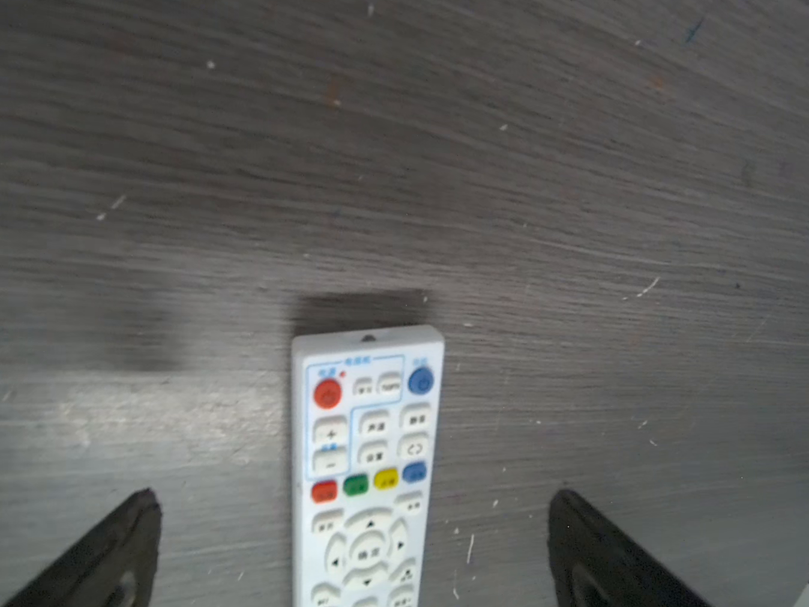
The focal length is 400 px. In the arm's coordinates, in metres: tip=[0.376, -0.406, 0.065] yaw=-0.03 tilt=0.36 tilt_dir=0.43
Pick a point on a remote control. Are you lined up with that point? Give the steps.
Remote control: at (364, 378)
Where the gripper would land: (310, 429)
Error right in the picture ~ 0.018 m
Error up in the picture ~ 0.014 m
Picture right, in the arm's axes = (cos(yaw), sin(yaw)) = (cos(-0.03), sin(-0.03)) = (1.000, -0.030)
Picture up, in the arm's axes = (-sin(yaw), cos(yaw)) = (0.030, 1.000)
Move = error right * picture right + error up * picture up = 0.018 * (1.000, -0.030) + 0.014 * (0.030, 1.000) = (0.018, 0.013) m
New position = tip + move = (0.376, -0.406) + (0.018, 0.013) = (0.394, -0.393) m
Length of the move = sqrt(0.018**2 + 0.013**2) = 0.022 m
Lined up (within 0.02 m)? 0.022 >= 0.02, so no
